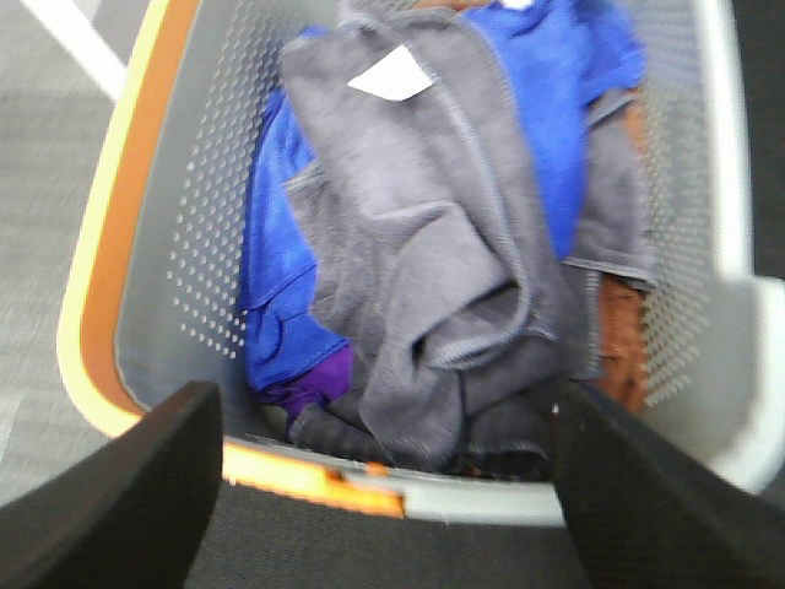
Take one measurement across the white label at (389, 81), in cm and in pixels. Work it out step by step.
True span ~ 2.5 cm
Edge pixels: (376, 63), (403, 101)
Apparent span = sqrt((403 - 376)**2 + (101 - 63)**2) = 47 px
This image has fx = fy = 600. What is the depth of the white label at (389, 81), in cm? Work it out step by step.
Depth = focal length * true span / apparent span = 600 * 2.5 / 47 = 31.9 cm
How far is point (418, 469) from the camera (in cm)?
28.0
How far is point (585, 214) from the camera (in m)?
0.376
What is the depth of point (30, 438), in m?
1.157
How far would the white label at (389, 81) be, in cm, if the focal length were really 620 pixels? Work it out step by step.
Depth = focal length * true span / apparent span = 620 * 2.5 / 47 = 33.0 cm
